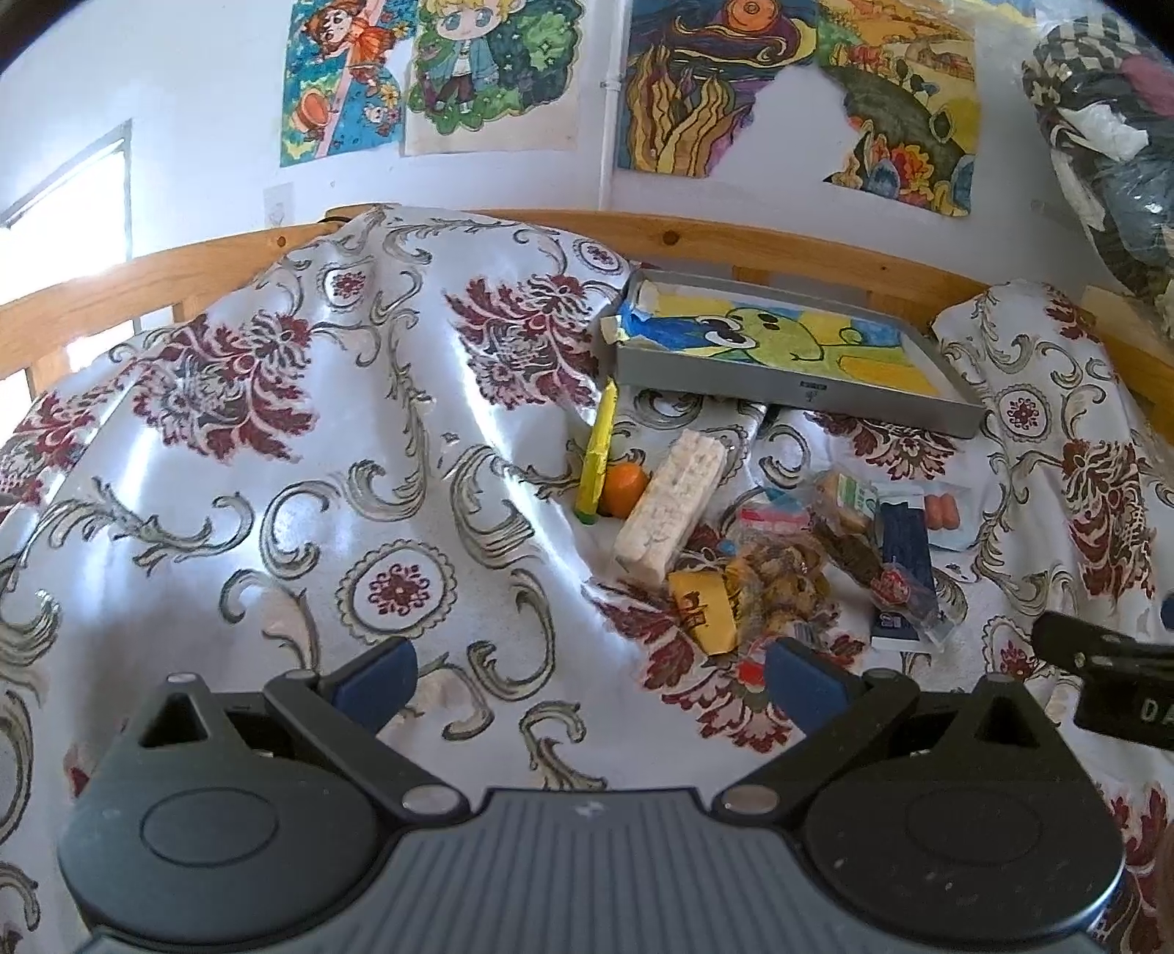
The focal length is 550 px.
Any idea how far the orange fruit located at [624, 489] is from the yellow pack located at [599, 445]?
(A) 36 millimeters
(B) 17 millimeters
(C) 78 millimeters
A

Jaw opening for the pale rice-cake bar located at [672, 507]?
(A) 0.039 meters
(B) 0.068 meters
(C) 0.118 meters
A

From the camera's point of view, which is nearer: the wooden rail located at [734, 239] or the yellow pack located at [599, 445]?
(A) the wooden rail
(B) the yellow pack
B

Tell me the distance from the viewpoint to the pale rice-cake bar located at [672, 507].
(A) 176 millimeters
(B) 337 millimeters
B

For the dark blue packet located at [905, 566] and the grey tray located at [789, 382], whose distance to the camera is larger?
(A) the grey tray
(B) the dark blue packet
A

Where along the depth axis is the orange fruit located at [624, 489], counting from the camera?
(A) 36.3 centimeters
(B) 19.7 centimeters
A

